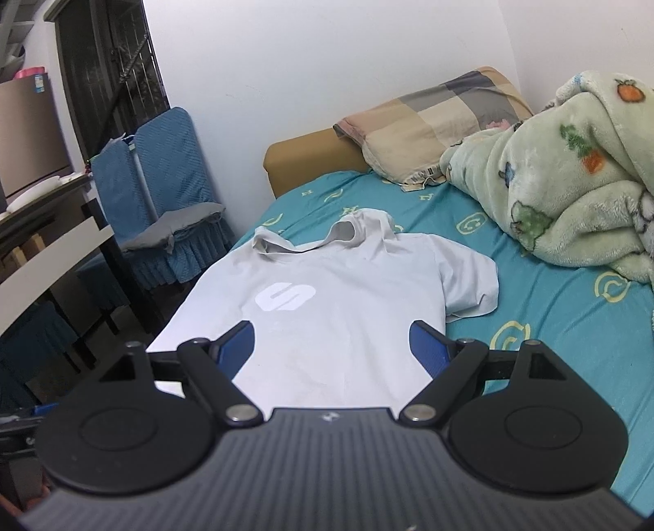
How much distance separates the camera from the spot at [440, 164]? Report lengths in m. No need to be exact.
0.79 meters.
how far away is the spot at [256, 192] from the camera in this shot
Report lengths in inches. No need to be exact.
53 inches.
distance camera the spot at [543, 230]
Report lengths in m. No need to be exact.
0.37 meters.
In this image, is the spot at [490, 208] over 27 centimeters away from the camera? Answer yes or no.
Yes.
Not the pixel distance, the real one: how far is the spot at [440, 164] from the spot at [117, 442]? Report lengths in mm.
875 millimeters.
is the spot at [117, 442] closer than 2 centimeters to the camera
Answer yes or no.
No.
